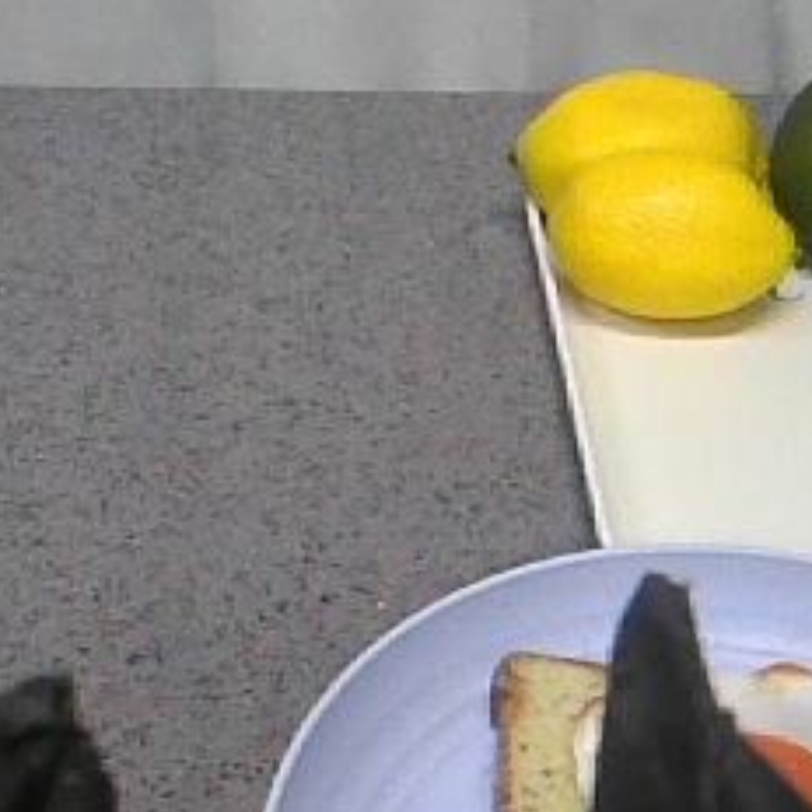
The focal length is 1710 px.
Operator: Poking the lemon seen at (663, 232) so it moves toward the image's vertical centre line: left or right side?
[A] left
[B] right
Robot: [B]
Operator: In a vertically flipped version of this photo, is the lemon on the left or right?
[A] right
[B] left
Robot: [A]
